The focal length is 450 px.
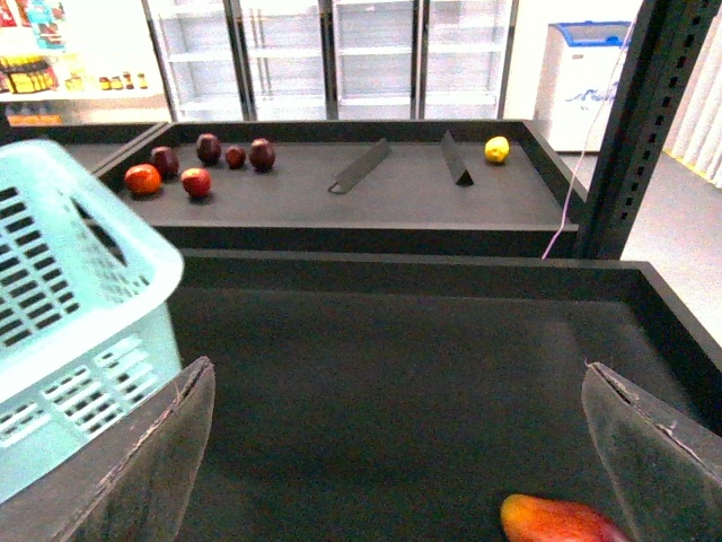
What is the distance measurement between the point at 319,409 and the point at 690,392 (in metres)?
0.496

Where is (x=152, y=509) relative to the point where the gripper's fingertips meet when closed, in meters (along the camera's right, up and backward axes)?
(-0.043, -0.017, 0.025)

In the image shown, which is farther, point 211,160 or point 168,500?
point 211,160

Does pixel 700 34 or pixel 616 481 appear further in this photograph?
pixel 700 34

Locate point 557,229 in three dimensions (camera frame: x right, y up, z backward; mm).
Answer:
(366, 87, -832)

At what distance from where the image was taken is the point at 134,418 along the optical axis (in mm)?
74

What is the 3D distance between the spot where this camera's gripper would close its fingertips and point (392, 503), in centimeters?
44.7

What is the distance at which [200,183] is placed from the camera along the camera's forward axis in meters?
1.136

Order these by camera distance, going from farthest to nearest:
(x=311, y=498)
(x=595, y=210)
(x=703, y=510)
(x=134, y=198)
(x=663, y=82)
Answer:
(x=134, y=198) > (x=595, y=210) > (x=663, y=82) > (x=311, y=498) > (x=703, y=510)

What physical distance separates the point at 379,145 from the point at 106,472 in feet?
4.583

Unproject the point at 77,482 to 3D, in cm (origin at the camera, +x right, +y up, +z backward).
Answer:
(-4.1, -3.0, -6.4)

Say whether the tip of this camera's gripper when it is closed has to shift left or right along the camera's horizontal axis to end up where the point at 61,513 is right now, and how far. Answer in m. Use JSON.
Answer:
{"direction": "left", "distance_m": 0.047}

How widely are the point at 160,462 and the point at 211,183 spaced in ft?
4.110

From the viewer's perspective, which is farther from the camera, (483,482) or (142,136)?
(142,136)

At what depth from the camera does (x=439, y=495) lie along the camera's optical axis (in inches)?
19.32

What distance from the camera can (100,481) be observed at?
0.063m

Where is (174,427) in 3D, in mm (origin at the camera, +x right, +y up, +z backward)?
(-33, -27, -79)

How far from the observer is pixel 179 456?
0.083 m

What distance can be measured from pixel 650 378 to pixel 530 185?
0.663 metres

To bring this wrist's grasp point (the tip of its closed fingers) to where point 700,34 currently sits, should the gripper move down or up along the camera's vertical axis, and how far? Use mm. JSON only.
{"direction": "up", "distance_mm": 343}

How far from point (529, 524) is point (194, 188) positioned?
1.025 metres

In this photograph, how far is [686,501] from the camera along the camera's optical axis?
0.074 m

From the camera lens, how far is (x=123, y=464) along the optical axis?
0.067m

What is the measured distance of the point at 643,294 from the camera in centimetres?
71.7

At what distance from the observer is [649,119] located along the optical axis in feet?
2.127

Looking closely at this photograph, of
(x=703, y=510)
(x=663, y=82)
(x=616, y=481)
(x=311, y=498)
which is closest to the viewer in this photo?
(x=703, y=510)
